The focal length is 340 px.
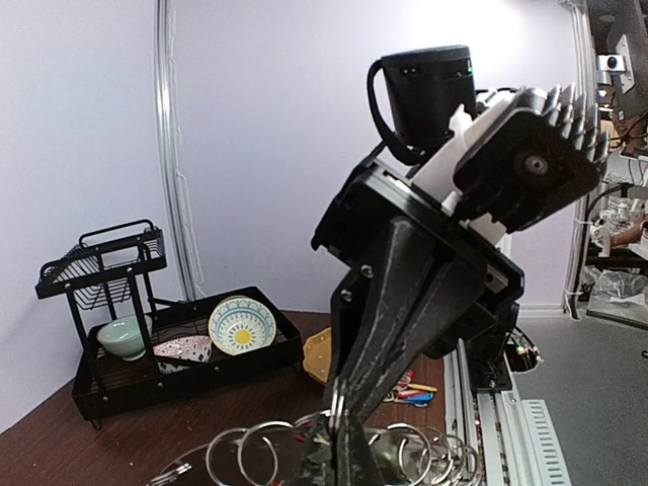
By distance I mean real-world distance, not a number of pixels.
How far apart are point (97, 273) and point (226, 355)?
282 mm

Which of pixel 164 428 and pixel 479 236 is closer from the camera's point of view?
pixel 479 236

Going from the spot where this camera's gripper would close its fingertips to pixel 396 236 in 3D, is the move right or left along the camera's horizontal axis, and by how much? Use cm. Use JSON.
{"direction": "right", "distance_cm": 2.3}

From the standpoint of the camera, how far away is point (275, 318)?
66.3 cm

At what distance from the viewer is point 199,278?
3.081 ft

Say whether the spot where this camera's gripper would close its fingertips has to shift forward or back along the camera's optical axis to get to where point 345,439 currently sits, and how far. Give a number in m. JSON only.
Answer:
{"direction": "back", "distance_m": 0.018}

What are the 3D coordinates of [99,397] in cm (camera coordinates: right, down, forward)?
(-35.5, 21.9, 40.1)

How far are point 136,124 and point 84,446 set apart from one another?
72.7cm

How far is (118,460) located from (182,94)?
0.841 metres

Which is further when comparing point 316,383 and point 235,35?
point 235,35

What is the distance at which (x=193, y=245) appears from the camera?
909 mm

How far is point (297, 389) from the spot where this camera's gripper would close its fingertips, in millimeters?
474

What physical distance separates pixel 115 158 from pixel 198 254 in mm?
360

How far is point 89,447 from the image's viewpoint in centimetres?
36.9

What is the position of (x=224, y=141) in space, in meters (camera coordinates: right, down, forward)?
(-0.275, -0.280, 0.794)

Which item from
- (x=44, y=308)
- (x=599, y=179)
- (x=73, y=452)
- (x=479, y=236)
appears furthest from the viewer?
(x=44, y=308)

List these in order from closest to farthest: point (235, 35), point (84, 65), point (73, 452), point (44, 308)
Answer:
point (73, 452), point (44, 308), point (84, 65), point (235, 35)

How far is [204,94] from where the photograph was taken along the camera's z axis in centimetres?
76.9

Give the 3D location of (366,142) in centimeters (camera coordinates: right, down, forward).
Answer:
(6.9, -24.0, 71.0)

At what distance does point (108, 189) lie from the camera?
657 mm

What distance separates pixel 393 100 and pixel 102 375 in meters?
0.681

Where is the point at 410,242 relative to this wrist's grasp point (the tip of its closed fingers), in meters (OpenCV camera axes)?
(0.029, -0.056, 0.037)

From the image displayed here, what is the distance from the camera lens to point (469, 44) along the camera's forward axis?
584mm

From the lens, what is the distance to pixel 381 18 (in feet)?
2.012

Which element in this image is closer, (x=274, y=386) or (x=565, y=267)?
(x=274, y=386)

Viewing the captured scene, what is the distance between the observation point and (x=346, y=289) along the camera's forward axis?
161 mm

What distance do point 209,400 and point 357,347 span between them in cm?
49.2
